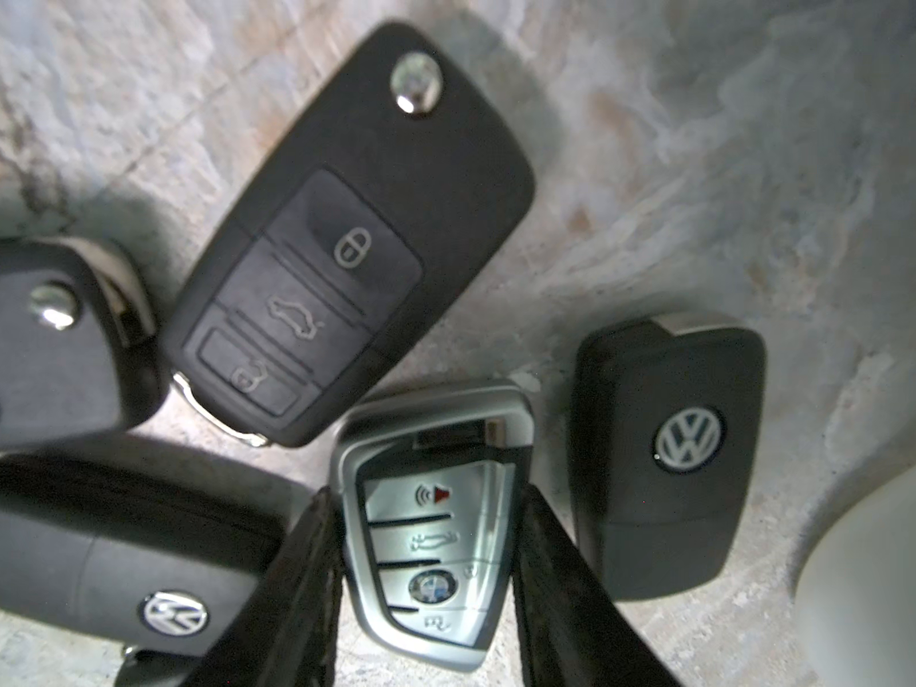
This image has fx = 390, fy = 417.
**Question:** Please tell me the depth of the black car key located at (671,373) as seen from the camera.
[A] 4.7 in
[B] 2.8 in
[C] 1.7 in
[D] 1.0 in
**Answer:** B

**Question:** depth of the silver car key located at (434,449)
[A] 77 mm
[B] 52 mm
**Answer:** A

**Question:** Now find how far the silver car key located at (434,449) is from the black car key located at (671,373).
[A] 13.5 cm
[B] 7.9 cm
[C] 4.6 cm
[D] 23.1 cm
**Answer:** C

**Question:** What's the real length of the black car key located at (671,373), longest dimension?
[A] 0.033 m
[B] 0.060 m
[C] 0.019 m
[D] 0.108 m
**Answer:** B

